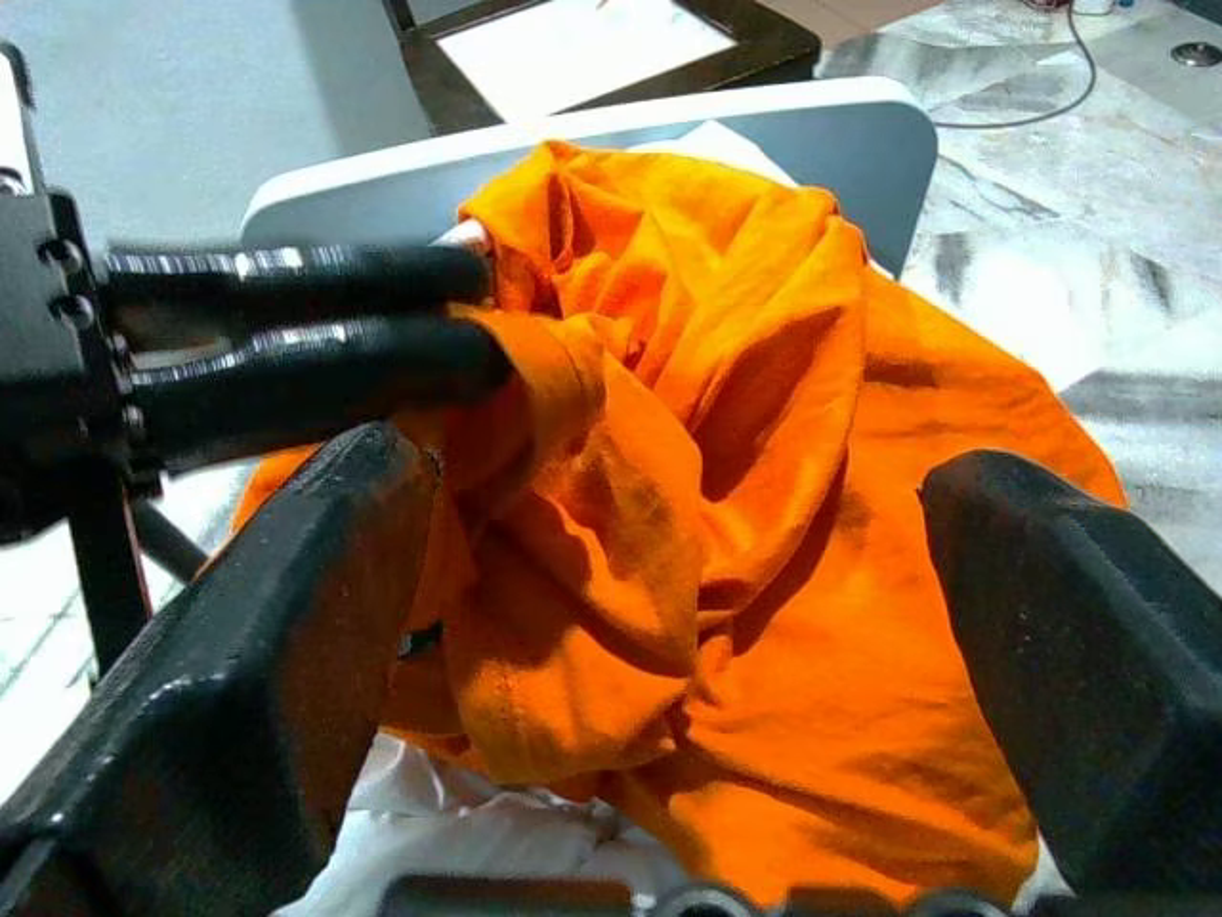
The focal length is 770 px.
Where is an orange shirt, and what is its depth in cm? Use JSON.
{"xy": [764, 497], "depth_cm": 22.9}
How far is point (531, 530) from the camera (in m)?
0.21
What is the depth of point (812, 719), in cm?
20.6
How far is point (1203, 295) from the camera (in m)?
1.09
